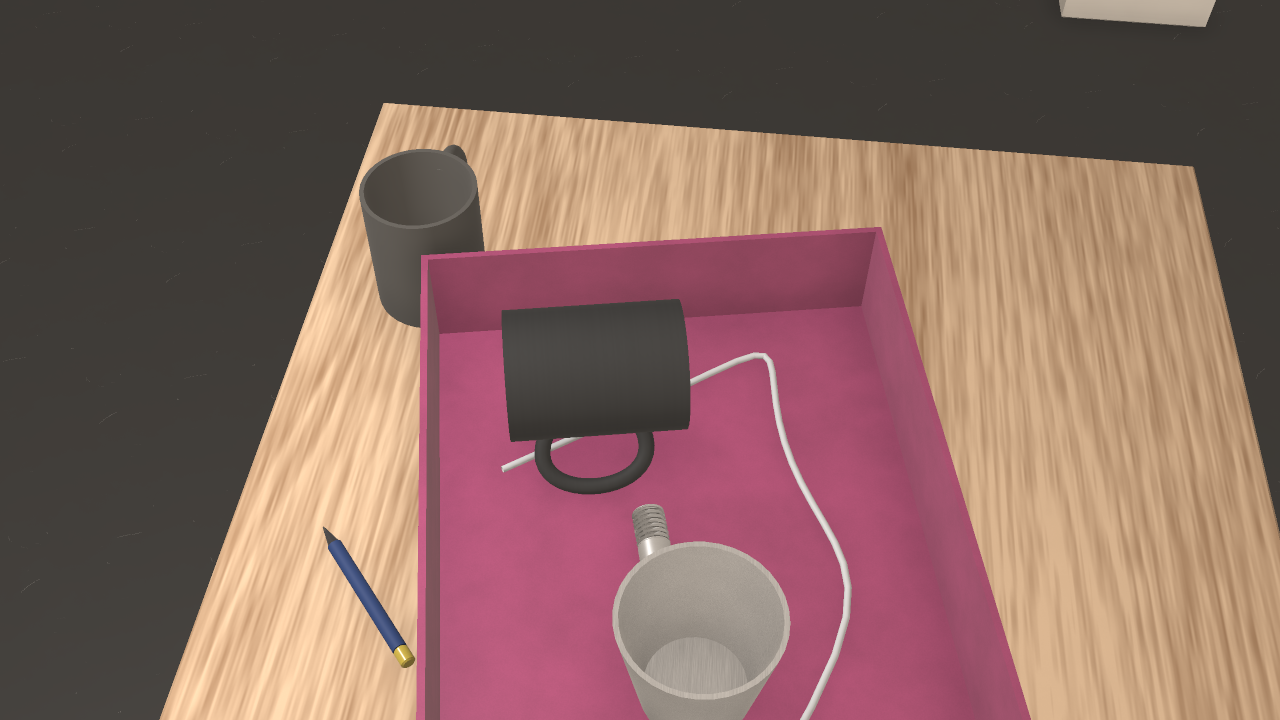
The scene depth at pixel x=93, y=453 is 159 centimetres.
From the lens, the cup at x=700, y=631 is about 76 centimetres away.
Between the pen at x=369, y=601 and the mug at x=415, y=202, the object deeper in the scene is the mug.
As for pixel x=629, y=279 and pixel x=234, y=204, the farther away is pixel x=234, y=204.
The scene depth at pixel x=897, y=207 is 100 centimetres.
As far as I can tell, pixel x=281, y=304 is 175 centimetres from the camera.
Of pixel x=865, y=282 and pixel x=1275, y=23, the camera is farther from pixel x=1275, y=23.
